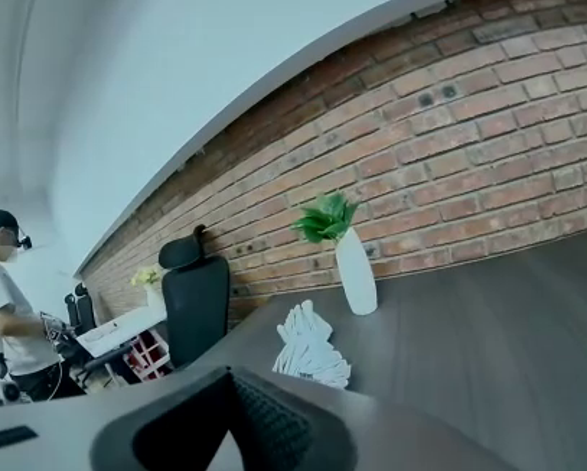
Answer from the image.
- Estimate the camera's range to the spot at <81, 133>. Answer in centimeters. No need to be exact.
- 116 cm
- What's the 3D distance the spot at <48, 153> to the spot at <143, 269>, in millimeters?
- 2931 mm
